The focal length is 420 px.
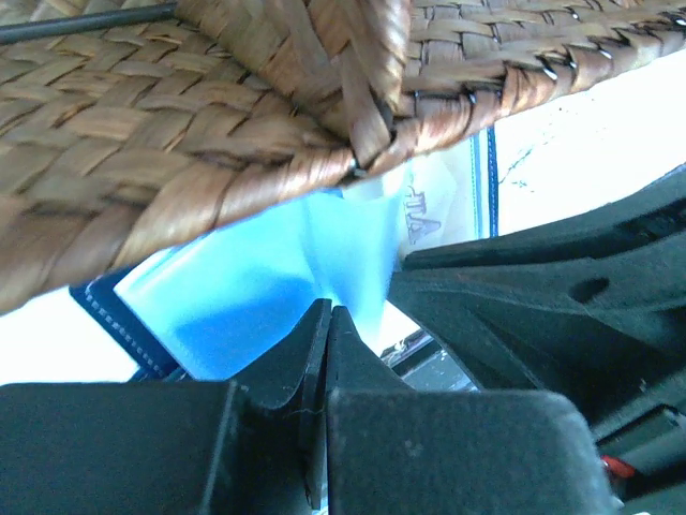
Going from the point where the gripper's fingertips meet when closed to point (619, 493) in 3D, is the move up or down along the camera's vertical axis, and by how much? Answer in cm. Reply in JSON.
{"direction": "down", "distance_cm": 4.3}

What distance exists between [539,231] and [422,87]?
0.08 m

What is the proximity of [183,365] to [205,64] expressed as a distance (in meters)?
0.09

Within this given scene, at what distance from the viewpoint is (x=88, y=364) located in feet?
0.41

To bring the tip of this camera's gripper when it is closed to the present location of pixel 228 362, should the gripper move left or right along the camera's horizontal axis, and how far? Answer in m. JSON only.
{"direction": "left", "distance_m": 0.031}

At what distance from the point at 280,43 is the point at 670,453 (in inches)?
4.80

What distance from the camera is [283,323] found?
142mm

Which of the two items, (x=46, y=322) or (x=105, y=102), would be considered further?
(x=46, y=322)

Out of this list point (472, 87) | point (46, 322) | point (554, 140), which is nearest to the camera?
point (472, 87)

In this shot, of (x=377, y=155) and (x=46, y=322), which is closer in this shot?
(x=377, y=155)

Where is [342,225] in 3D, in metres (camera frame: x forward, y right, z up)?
(0.136, -0.001, 0.012)

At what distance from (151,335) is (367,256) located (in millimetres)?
73

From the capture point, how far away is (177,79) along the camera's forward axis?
74 mm

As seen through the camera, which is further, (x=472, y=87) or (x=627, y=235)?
(x=627, y=235)

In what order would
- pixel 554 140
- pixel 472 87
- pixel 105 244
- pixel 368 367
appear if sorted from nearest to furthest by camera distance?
pixel 105 244 → pixel 472 87 → pixel 368 367 → pixel 554 140

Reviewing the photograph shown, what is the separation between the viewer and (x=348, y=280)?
0.15 m

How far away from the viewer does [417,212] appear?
15.7cm

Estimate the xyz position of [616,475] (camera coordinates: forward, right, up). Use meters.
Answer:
(0.111, 0.073, -0.057)

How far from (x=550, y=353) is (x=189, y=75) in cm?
11.7

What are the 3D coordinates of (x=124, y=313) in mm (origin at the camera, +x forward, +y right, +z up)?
(117, -62, -14)

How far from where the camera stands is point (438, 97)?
0.06m

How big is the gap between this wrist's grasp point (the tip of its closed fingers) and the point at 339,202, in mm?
41

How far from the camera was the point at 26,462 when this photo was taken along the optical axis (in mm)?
30

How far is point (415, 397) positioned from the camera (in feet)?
0.11

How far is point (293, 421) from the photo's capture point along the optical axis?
0.06 m

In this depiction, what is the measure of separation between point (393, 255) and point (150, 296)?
8.3 cm

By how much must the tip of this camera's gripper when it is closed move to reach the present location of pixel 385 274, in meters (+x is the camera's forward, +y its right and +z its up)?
(0.006, 0.021, 0.015)
